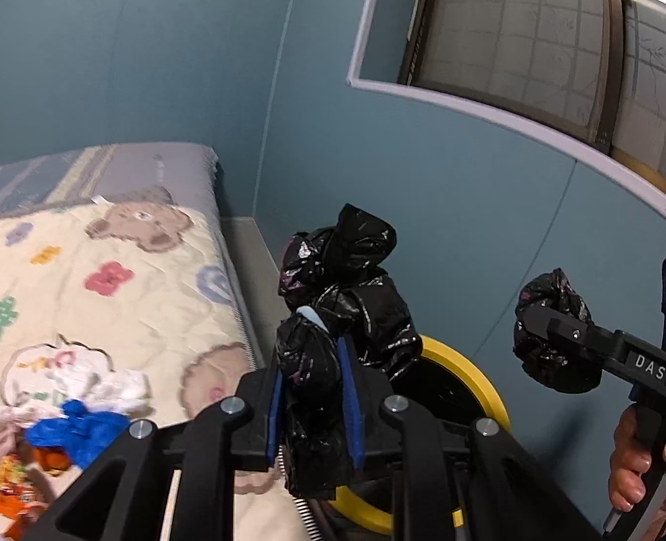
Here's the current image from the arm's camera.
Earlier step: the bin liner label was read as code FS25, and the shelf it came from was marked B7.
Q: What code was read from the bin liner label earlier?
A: The code read from the bin liner label was FS25.
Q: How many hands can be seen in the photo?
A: One hand can be seen, at the right edge.
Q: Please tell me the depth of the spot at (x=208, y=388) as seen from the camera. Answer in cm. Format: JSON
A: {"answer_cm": 29.5}
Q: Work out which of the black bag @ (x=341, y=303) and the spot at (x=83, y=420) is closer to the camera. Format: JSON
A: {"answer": "black bag @ (x=341, y=303)"}
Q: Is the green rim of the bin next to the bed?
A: The rim of the bin next to the bed is yellow, not green.
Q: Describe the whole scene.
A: A bedroom with blue walls has a bed on the left, covered by a cream quilt with bears and flowers, and some crumpled bags and wrappers lie on it. In front, a black gripper holds a crumpled black plastic bag near a black bin with a yellow rim. On the right, a hand holds another gripper with black plastic in its jaws, and there is a window above.
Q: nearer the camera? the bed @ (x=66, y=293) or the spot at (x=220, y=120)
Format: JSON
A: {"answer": "bed @ (x=66, y=293)"}
